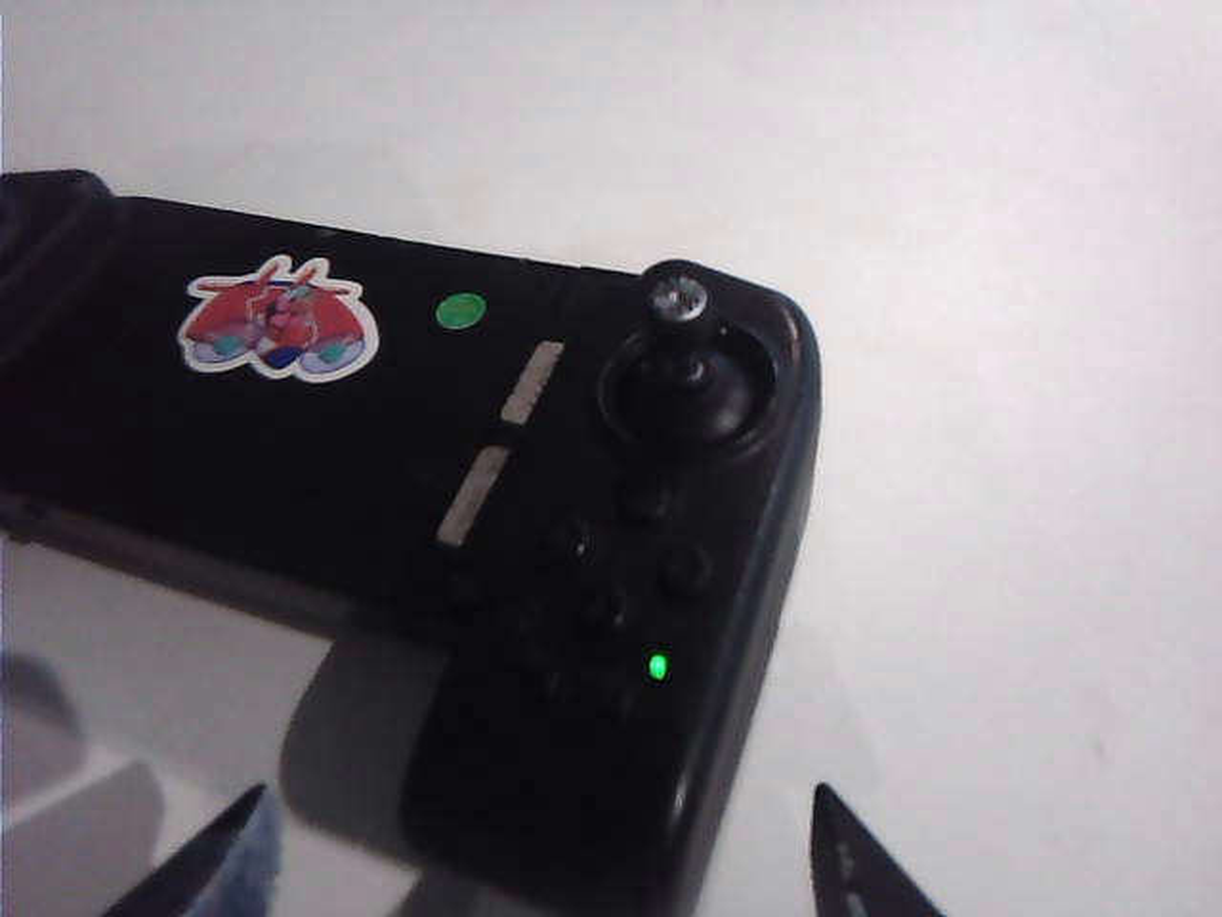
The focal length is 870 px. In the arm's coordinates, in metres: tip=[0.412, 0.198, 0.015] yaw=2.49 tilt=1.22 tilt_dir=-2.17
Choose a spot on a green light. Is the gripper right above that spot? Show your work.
Green light: pixel (461, 310)
Spot straight below the gripper: (564, 826)
Offset right in the image: about -0.028 m
Offset up in the image: about 0.099 m
Image right, in the arm's axes = (cos(yaw), sin(yaw)) = (cos(2.49), sin(2.49)) = (-0.795, 0.606)
Image up, in the arm's axes = (-sin(yaw), cos(yaw)) = (-0.606, -0.795)
Move = offset right * image right + offset up * image up = -0.028 * (-0.795, 0.606) + 0.099 * (-0.606, -0.795) = (-0.038, -0.096) m
Goal = tip + move = (0.412, 0.198) + (-0.038, -0.096) = (0.374, 0.102) m
Length of the move = sqrt((-0.038)^2 + (-0.096)^2) = 0.103 m
Lined up (within 0.02 m)? 0.103 >= 0.02, so no
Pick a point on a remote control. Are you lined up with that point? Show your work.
Remote control: pixel (537, 469)
Spot straight below the gripper: (564, 826)
Offset right in the image: about -0.008 m
Offset up in the image: about 0.055 m
Image right, in the arm's axes = (cos(yaw), sin(yaw)) = (cos(2.49), sin(2.49)) = (-0.795, 0.606)
Image up, in the arm's axes = (-sin(yaw), cos(yaw)) = (-0.606, -0.795)
Move = offset right * image right + offset up * image up = -0.008 * (-0.795, 0.606) + 0.055 * (-0.606, -0.795) = (-0.027, -0.049) m
Goal = tip + move = (0.412, 0.198) + (-0.027, -0.049) = (0.385, 0.149) m
Length of the move = sqrt((-0.027)^2 + (-0.049)^2) = 0.056 m
Lined up (within 0.02 m)? 0.056 >= 0.02, so no
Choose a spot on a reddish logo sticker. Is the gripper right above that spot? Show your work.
Reddish logo sticker: pixel (277, 319)
Spot straight below the gripper: (564, 826)
Offset right in the image: about -0.066 m
Offset up in the image: about 0.102 m
Image right, in the arm's axes = (cos(yaw), sin(yaw)) = (cos(2.49), sin(2.49)) = (-0.795, 0.606)
Image up, in the arm's axes = (-sin(yaw), cos(yaw)) = (-0.606, -0.795)
Move = offset right * image right + offset up * image up = -0.066 * (-0.795, 0.606) + 0.102 * (-0.606, -0.795) = (-0.009, -0.121) m
Goal = tip + move = (0.412, 0.198) + (-0.009, -0.121) = (0.403, 0.077) m
Length of the move = sqrt((-0.009)^2 + (-0.121)^2) = 0.121 m
Lined up (within 0.02 m)? 0.121 >= 0.02, so no
